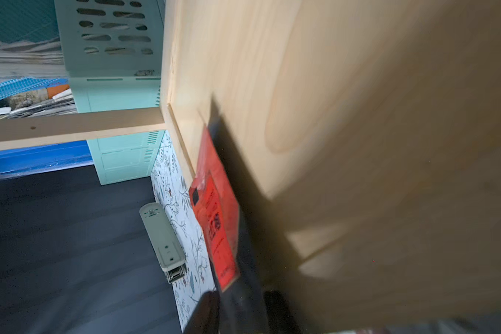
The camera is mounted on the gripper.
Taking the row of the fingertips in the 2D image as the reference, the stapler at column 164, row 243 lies above it.
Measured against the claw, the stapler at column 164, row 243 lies left.
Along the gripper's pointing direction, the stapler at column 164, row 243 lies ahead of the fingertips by 209 mm.
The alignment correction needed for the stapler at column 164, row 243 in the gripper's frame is 116 mm to the left and 170 mm down.
